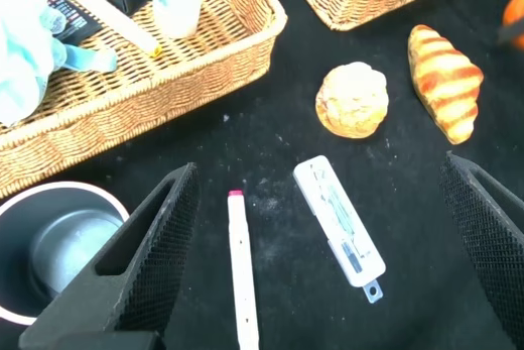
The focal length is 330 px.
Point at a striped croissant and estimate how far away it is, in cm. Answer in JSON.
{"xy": [447, 79], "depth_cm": 36.5}
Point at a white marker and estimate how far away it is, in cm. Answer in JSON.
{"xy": [240, 238], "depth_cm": 27.4}
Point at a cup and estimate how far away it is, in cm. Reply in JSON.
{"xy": [49, 228], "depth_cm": 24.5}
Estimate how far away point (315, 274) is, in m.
0.29
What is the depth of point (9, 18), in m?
0.21
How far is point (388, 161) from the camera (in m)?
0.35
